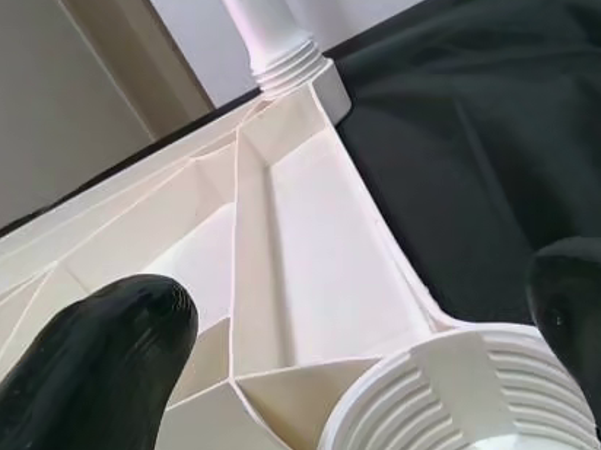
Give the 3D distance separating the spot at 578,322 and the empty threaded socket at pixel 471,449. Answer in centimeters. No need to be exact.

9 cm

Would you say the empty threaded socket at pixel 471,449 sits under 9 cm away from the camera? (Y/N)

N

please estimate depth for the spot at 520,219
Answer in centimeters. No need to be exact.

27 cm

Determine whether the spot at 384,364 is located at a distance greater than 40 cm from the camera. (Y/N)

N

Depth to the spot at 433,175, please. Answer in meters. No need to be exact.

0.35 m

